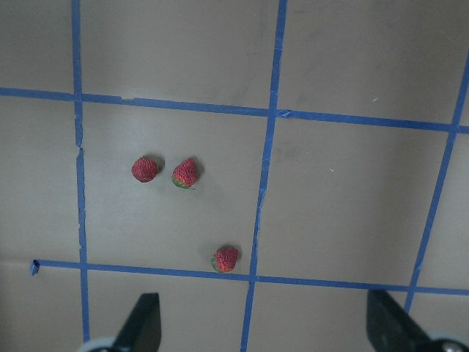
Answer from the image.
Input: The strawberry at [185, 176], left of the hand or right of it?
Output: It's left for the strawberry at [185, 176].
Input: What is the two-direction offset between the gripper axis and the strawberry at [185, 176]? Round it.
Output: Move the gripper 8 cm left and 3 cm up.
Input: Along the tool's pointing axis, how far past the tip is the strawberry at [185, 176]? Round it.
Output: I'd say 27 cm.
